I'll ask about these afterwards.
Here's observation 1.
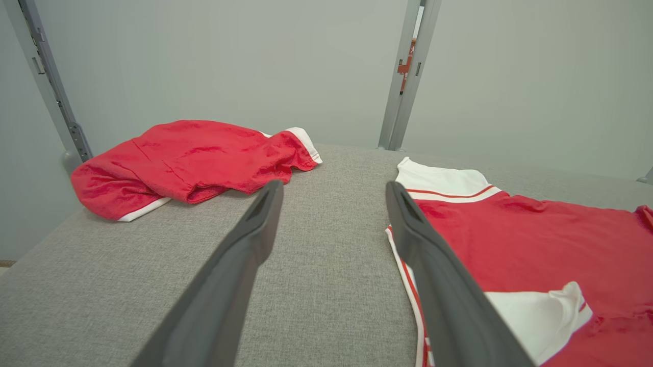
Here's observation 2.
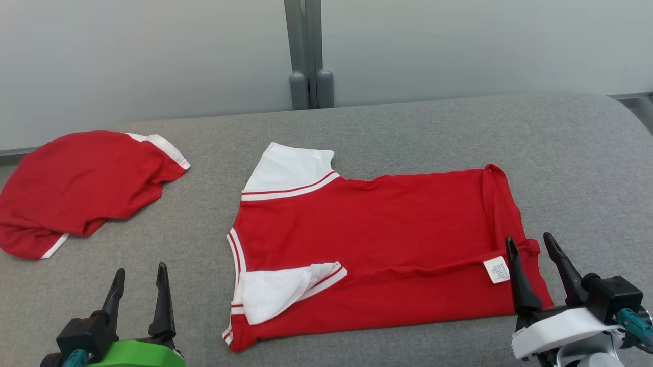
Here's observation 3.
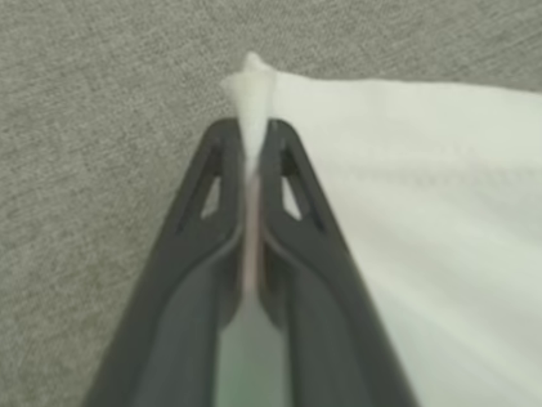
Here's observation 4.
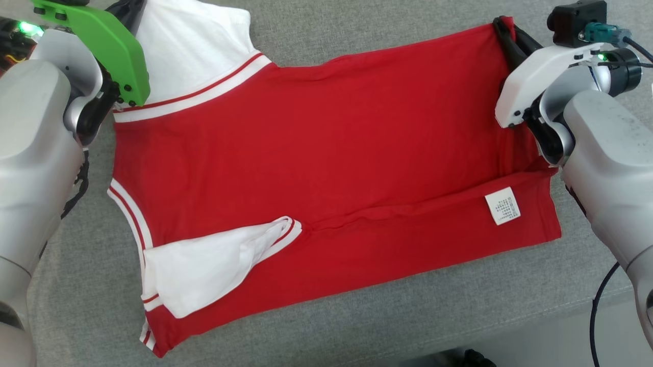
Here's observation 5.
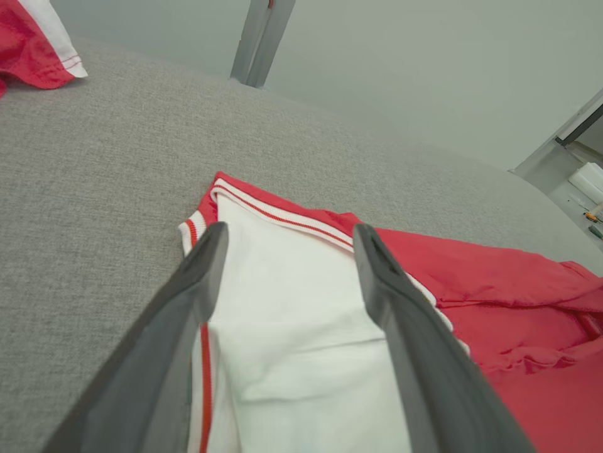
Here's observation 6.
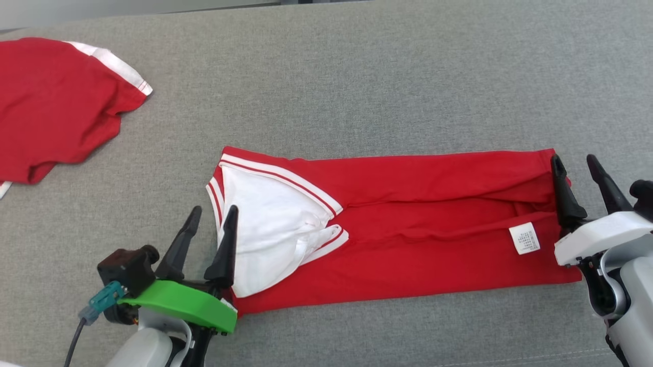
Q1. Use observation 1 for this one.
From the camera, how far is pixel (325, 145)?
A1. 47.0 centimeters.

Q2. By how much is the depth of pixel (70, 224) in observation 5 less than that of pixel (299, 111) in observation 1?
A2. 60.4 centimeters.

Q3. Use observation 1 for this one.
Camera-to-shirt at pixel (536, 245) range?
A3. 27.2 centimeters.

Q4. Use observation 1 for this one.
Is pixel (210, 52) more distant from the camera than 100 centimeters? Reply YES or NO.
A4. NO.

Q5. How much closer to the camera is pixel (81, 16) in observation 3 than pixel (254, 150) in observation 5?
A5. 10.7 centimeters.

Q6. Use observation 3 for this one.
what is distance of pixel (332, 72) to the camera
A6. 14.4 centimeters.

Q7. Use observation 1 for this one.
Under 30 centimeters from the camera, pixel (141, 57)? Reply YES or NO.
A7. NO.

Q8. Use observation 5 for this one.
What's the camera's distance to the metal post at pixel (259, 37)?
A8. 59.1 centimeters.

